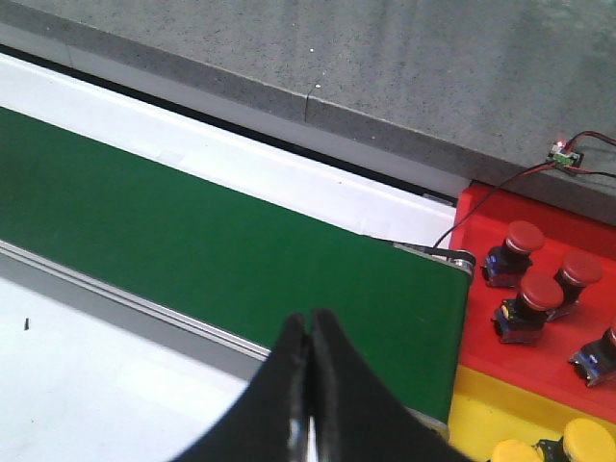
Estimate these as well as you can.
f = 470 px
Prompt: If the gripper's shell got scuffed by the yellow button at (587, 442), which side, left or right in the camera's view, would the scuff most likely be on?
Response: right

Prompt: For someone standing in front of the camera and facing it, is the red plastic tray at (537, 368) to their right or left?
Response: left

